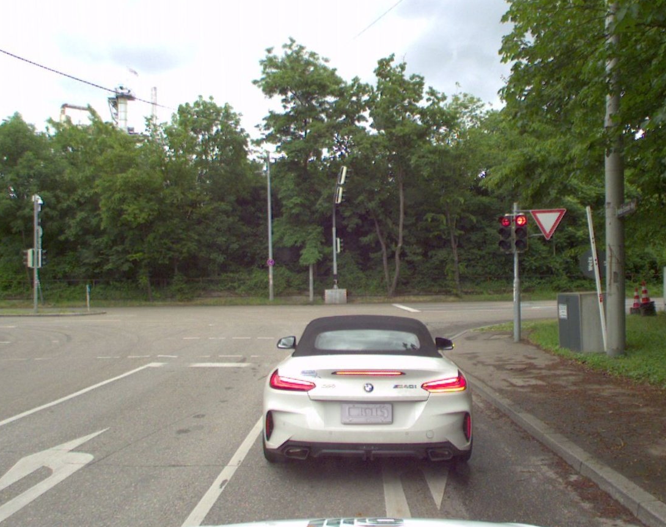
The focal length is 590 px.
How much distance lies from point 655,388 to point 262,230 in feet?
118

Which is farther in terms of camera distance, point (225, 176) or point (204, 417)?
point (225, 176)

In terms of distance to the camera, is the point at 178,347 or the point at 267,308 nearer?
the point at 178,347

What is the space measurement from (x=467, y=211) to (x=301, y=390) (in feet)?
126

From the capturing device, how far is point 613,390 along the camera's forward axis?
8023mm

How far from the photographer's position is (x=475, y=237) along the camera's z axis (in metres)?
40.9

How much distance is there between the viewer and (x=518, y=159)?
16.6 m

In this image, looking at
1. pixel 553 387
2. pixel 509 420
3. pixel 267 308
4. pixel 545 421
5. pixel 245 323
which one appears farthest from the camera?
pixel 267 308

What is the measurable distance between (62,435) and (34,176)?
125 ft

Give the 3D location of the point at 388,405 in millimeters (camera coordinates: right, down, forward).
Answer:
(449, 1114, 4649)

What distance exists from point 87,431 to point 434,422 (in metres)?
4.04

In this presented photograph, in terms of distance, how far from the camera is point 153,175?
1622 inches

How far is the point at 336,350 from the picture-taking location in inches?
211

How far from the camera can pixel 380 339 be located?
17.9 ft

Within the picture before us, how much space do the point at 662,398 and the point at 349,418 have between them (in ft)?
15.7

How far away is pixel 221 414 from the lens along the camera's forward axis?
291 inches

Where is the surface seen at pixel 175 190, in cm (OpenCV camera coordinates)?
(-986, -452, 3795)

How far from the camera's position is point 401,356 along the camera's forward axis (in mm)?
5097

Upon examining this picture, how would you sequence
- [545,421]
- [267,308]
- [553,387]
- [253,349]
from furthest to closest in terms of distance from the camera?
[267,308], [253,349], [553,387], [545,421]

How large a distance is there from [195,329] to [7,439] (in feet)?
47.4

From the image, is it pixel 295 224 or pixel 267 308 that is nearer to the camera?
pixel 267 308

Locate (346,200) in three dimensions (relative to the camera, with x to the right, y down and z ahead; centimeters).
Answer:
(100, -435, 4192)

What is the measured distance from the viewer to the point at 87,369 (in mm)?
11506
